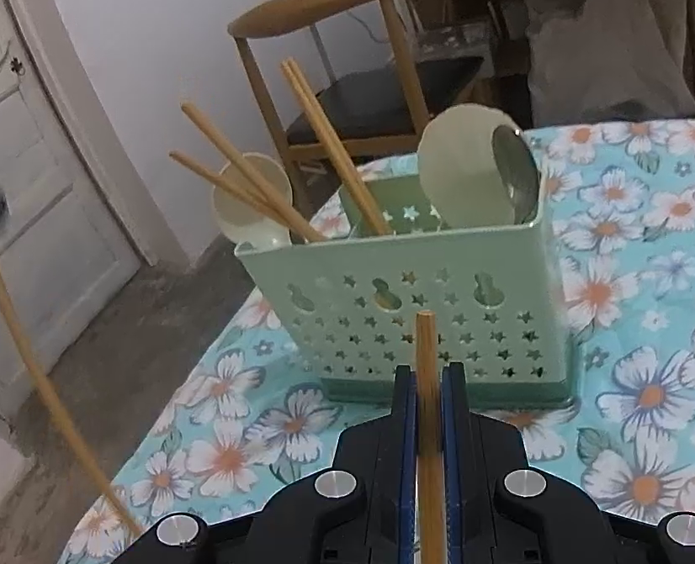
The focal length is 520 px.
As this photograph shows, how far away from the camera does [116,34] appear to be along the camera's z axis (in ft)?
4.473

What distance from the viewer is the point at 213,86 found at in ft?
5.555

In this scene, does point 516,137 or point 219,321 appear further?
point 219,321

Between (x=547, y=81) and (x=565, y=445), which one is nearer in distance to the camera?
(x=565, y=445)

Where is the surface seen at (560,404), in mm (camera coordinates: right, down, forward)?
(130, 78, 296)

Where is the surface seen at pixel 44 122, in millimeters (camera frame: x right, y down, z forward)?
(-1032, -500, 1450)

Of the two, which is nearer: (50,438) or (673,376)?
(673,376)

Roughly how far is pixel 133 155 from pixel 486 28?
113.8cm

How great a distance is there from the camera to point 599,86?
1.294 meters

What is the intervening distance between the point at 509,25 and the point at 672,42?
22.87 inches

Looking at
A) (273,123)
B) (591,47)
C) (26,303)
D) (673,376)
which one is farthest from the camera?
(26,303)

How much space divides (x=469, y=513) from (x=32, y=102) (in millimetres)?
1814

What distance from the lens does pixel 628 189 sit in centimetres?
41.5

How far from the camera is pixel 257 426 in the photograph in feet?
1.265

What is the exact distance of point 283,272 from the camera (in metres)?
0.307

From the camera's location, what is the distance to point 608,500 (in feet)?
0.776

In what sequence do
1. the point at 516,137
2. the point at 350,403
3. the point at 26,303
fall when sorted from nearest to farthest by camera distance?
1. the point at 516,137
2. the point at 350,403
3. the point at 26,303

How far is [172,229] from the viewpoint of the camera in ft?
5.422

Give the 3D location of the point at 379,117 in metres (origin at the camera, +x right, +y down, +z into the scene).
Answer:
(0.060, -0.332, 1.010)

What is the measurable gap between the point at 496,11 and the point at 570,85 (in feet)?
2.128

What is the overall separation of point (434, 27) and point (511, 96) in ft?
1.237

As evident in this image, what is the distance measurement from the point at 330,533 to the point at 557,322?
0.225 meters

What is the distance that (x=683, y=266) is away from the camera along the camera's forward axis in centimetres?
31.9
